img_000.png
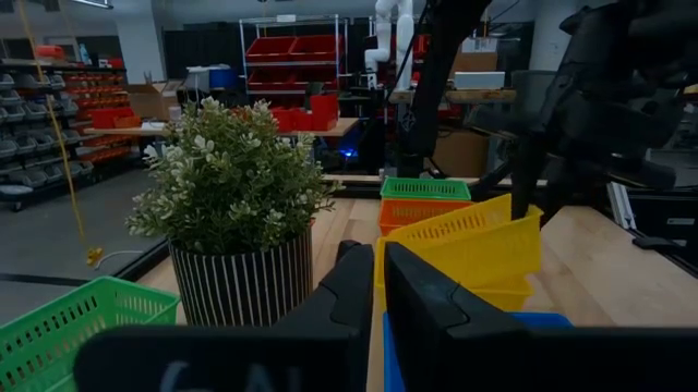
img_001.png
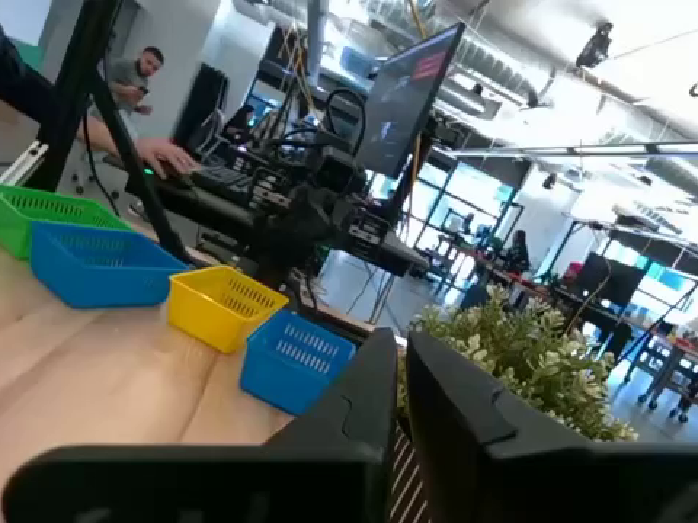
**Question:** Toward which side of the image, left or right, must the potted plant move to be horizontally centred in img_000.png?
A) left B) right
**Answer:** B) right

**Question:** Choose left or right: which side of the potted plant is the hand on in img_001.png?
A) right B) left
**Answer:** B) left

